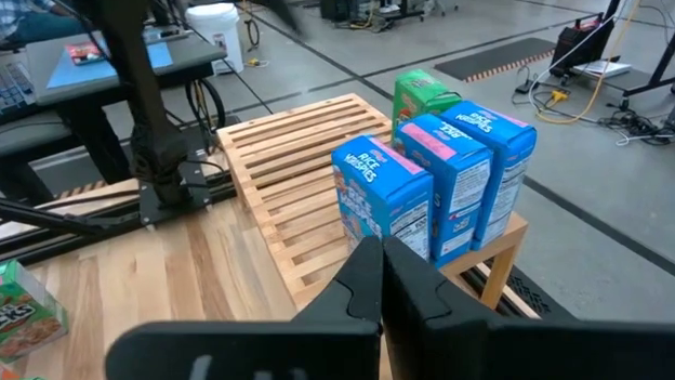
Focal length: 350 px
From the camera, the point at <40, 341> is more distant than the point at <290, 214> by 0.07 m.
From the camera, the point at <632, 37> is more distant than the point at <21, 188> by 2.09 m.
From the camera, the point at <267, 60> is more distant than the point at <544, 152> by 1.82 m.
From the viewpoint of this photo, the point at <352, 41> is 4.36 m away.
